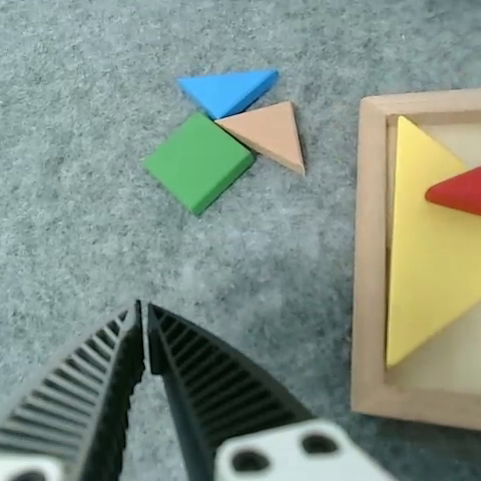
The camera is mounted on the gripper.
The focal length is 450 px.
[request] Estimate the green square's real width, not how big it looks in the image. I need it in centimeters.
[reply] That'd be about 3.6 cm.
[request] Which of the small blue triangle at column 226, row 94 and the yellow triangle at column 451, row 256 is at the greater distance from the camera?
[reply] Probably the small blue triangle.
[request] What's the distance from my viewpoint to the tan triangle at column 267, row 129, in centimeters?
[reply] Close to 19.0 cm.
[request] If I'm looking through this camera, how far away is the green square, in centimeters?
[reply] 19.5 cm from the camera.
